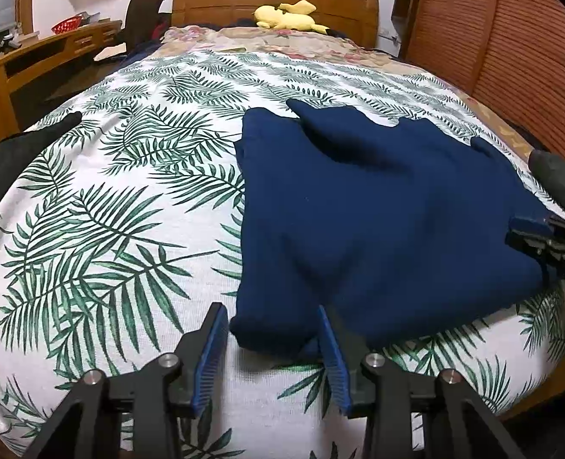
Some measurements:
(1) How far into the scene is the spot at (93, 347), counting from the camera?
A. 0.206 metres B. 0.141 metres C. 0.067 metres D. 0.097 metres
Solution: D
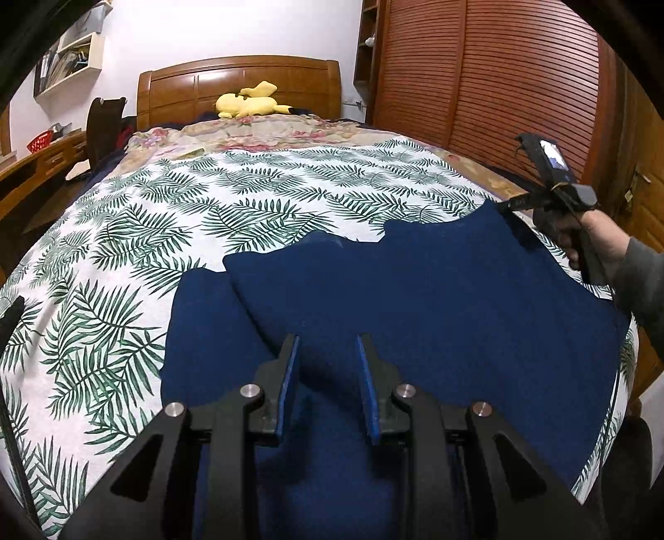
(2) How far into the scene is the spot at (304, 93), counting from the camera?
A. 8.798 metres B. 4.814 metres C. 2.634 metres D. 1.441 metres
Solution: D
